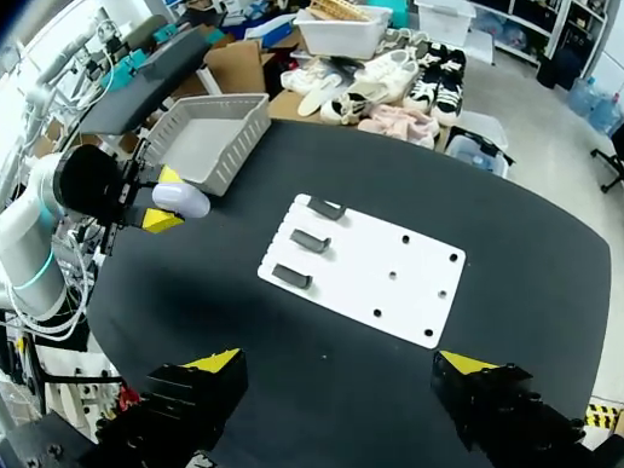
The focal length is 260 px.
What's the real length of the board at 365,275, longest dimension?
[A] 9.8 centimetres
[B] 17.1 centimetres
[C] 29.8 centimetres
[C]

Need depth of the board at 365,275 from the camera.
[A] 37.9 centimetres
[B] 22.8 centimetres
[A]

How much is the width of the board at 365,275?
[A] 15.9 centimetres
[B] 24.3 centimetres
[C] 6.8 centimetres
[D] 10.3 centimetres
[A]

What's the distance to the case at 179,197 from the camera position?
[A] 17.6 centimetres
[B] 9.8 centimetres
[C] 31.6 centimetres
[A]

